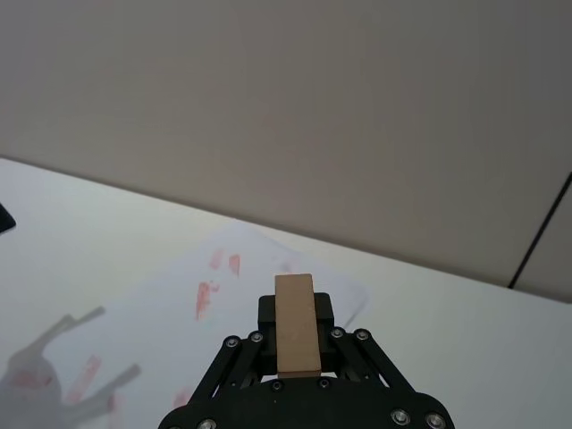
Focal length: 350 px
<question>What distance separates point [94, 183] from the camera? Tell me briefly.</question>
<answer>55.7 cm, roughly.</answer>
<question>Point [470, 383] further away than point [71, 202]?</question>
<answer>no</answer>
<question>Give me the range from the camera to point [172, 292]. Tell me briefly.</question>
<answer>About 38.6 cm from the camera.</answer>
